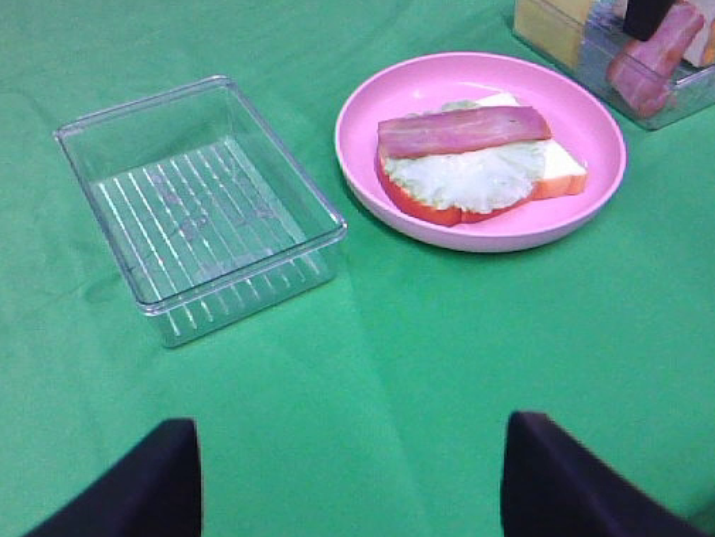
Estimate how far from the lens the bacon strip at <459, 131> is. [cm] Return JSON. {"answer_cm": 51.6}
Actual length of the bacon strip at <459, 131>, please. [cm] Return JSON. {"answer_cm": 12.6}
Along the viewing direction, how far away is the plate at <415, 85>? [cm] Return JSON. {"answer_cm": 57.5}
